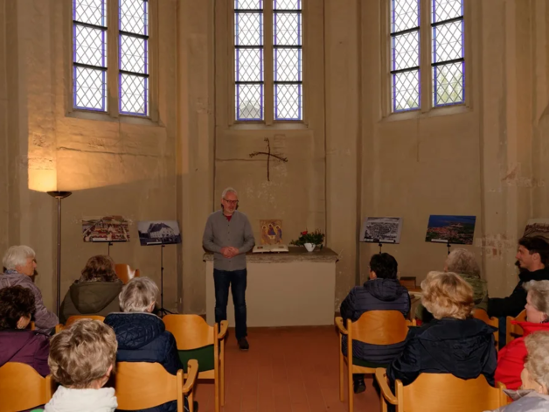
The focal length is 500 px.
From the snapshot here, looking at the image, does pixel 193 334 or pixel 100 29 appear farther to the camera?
pixel 100 29

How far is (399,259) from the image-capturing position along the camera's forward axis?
923 centimetres

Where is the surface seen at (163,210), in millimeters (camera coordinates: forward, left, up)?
(9162, 2036, -80)

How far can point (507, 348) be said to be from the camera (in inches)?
112

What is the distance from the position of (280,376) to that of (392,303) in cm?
172

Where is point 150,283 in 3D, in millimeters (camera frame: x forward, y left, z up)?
(3031, 748, -470)

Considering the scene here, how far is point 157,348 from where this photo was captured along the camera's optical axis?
9.13ft

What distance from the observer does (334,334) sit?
22.6 ft

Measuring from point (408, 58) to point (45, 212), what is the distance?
681 centimetres

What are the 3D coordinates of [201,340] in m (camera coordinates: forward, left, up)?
(3.71, 0.54, -1.00)

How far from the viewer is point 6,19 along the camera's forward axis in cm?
749

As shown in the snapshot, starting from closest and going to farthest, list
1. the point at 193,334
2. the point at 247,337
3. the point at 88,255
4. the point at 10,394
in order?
the point at 10,394 → the point at 193,334 → the point at 247,337 → the point at 88,255

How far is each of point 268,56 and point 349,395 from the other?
7284 millimetres

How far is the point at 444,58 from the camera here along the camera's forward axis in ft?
29.1

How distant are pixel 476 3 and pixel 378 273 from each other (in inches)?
243

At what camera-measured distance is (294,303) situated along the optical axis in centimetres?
725

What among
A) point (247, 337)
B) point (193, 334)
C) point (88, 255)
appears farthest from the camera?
point (88, 255)

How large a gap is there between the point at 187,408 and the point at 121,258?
19.9 feet

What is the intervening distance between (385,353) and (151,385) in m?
1.96

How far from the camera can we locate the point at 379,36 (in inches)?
372

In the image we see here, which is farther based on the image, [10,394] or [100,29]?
[100,29]

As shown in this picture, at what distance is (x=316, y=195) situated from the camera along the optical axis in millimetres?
9717

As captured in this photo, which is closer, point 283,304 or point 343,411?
point 343,411
